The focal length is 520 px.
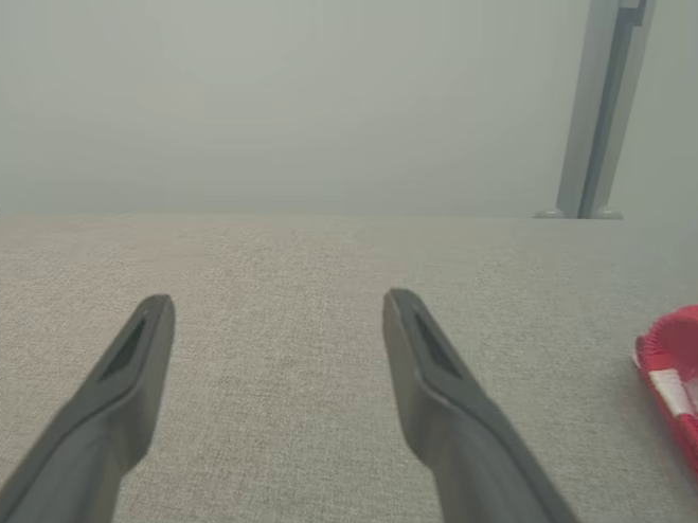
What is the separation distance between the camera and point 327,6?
0.64 meters

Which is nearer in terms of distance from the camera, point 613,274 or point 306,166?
point 613,274

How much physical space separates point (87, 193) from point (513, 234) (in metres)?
0.67

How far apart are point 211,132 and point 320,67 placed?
17.9 centimetres

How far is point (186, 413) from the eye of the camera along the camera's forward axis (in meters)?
0.25

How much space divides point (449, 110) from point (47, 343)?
544mm

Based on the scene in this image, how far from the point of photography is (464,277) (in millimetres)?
358

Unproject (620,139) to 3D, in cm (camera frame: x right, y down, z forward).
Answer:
(32.1, -14.7, 67.4)

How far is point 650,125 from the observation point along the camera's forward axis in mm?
662

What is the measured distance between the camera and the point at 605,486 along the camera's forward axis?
22.0 centimetres

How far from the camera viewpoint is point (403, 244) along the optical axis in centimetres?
41.0

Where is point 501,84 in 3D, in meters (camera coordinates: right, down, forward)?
(0.181, -0.215, 0.663)

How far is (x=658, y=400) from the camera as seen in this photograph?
243 millimetres

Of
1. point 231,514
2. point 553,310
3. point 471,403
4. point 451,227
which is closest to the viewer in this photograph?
point 471,403

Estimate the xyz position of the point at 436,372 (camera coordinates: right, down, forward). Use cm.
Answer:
(1.4, 1.8, 8.8)

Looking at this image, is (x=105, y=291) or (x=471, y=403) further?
(x=105, y=291)

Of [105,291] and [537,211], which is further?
[537,211]

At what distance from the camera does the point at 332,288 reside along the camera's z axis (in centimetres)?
35.3

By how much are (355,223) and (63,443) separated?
0.38m

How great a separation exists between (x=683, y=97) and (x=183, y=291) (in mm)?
608

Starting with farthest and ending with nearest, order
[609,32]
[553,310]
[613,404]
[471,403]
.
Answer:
[609,32], [553,310], [613,404], [471,403]

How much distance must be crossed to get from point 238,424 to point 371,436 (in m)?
0.06

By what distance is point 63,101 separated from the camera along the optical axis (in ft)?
2.38
